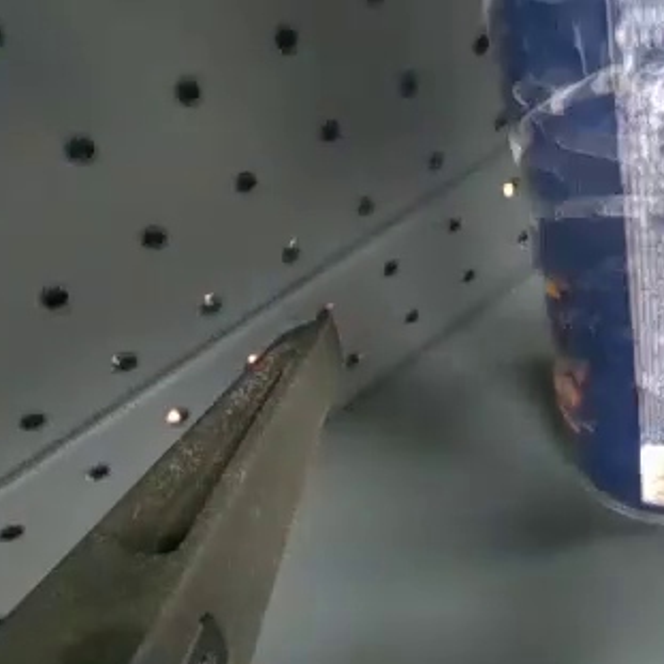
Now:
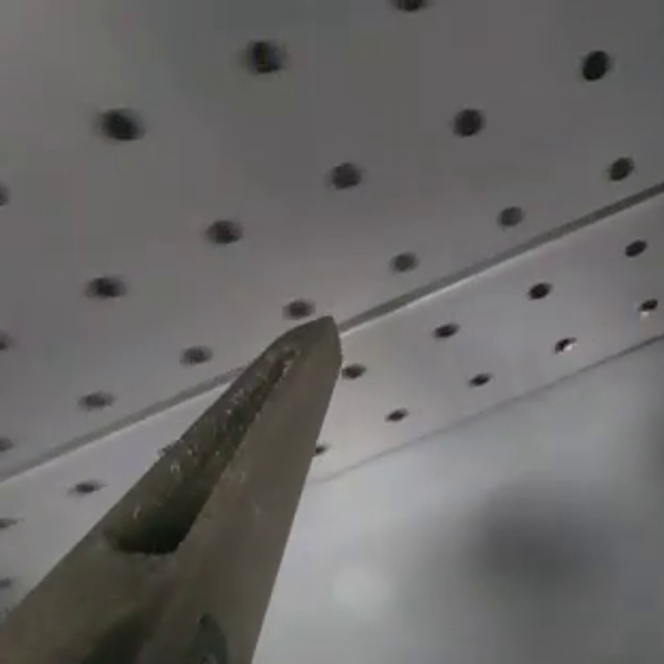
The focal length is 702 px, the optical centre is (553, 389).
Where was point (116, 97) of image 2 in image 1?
out of view
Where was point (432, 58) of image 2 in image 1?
[110, 193]
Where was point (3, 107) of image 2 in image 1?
out of view
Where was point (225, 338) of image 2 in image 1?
out of view
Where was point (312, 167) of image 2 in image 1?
[22, 291]
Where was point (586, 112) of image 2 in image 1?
[248, 215]
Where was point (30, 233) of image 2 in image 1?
out of view
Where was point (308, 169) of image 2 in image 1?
[19, 293]
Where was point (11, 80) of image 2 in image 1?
out of view
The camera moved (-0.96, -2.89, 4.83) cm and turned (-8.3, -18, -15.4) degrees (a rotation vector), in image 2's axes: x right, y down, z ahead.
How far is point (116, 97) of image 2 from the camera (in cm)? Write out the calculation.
In image 1: out of view, so can't triangulate
Depth by eye ≈ 10.4 cm
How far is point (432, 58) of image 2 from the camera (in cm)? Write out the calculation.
In image 1: (110, 193)
Lens distortion: small
With the camera's turn undone = (110, 193) rotated by (8.3, 18, 15.4) degrees = (430, 33)
Parallax in y = 33 − 58 = -25 px
Pixels from centre = 33 − 389 = -356 px
Depth = (focal length × move down − pixels from centre × move ahead) ÷ parallax = (702 × (-2.89) − (-356) × 4.83) ÷ (-25) = (-2028.78 − (-1719.48)) ÷ (-25) = -309.3 ÷ (-25) = 12.4 cm
